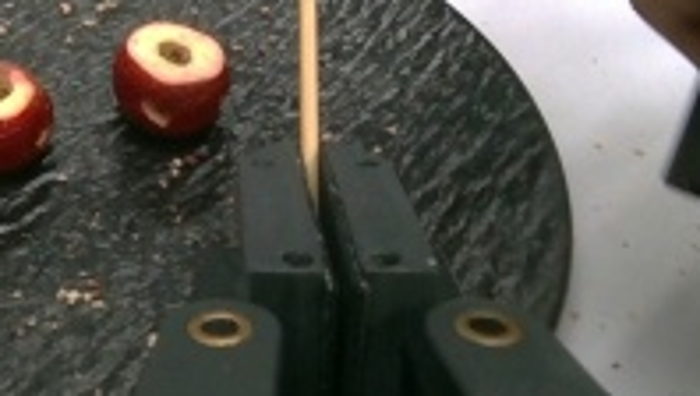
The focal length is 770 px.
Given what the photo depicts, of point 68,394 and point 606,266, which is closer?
point 68,394

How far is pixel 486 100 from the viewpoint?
22.7cm

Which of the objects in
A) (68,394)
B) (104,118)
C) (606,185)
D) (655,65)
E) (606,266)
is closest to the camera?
(68,394)

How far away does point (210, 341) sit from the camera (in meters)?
0.069

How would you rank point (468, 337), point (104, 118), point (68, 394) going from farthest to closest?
point (104, 118), point (68, 394), point (468, 337)

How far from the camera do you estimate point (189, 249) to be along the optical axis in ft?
0.597

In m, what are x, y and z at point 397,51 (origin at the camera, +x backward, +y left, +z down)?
(-0.238, -0.014, -0.045)

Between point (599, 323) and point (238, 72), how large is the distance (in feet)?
0.393

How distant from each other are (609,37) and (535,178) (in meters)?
0.117

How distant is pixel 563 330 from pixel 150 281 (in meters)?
0.105

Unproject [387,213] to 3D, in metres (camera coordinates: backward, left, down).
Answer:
(-0.084, -0.004, 0.002)

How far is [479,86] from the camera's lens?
230 mm

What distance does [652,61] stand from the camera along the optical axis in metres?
0.295

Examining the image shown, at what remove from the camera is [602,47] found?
0.294 m

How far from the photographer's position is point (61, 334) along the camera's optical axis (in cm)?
15.7

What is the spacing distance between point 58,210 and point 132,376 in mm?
49

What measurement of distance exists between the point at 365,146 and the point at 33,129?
0.090 metres

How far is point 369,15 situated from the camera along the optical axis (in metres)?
0.246

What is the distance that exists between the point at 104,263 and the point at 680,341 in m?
0.147

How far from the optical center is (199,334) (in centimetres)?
6.9

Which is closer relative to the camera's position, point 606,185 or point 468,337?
point 468,337

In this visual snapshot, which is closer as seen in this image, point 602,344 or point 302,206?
point 302,206

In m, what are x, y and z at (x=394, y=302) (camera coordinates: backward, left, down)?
(-0.074, -0.004, 0.010)
